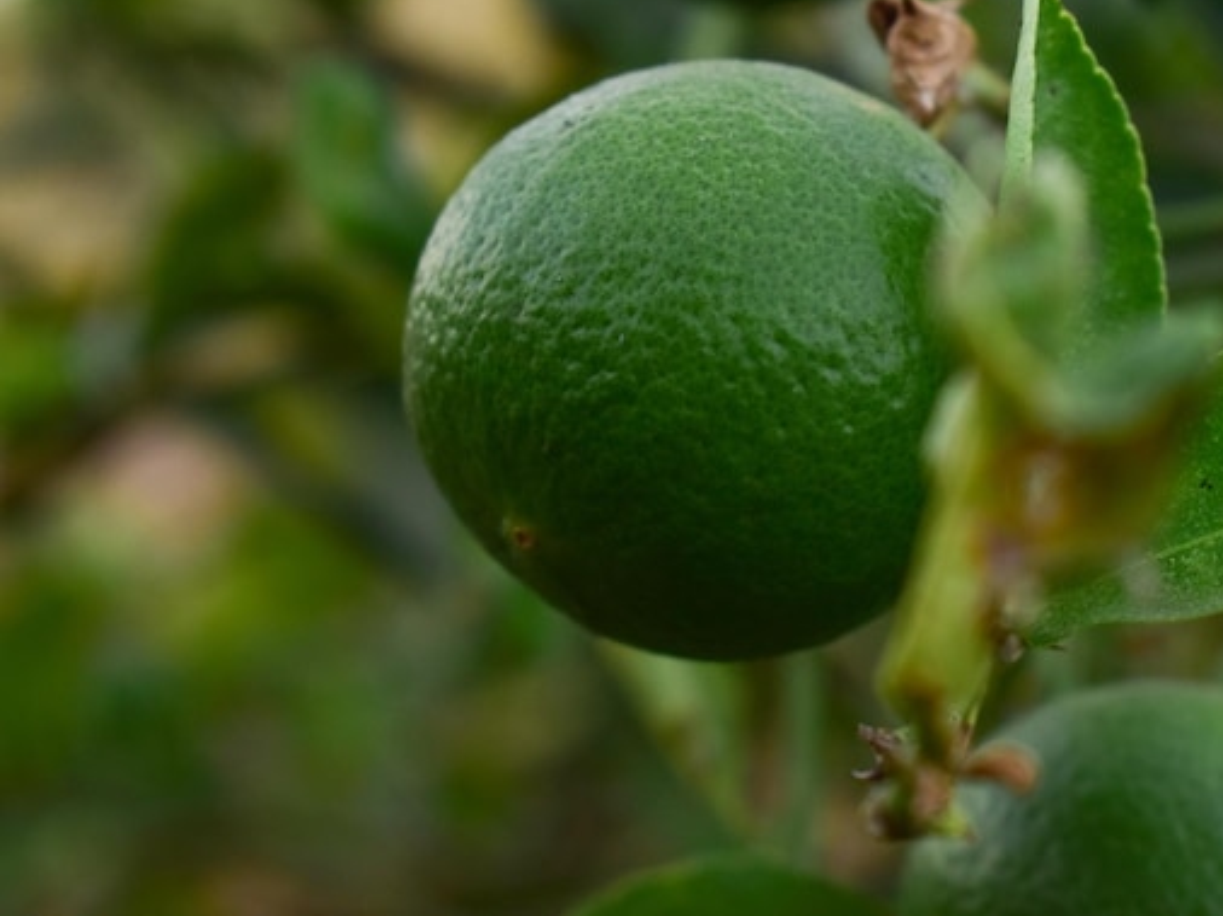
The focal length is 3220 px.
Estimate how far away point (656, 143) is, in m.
0.258
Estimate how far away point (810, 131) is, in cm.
26.0
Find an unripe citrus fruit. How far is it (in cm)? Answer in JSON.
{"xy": [690, 356], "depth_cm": 25.1}
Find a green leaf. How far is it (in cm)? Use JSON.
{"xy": [1093, 153], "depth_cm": 24.8}
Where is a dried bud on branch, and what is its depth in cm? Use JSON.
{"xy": [924, 49], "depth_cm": 28.9}
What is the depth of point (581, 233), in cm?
25.5
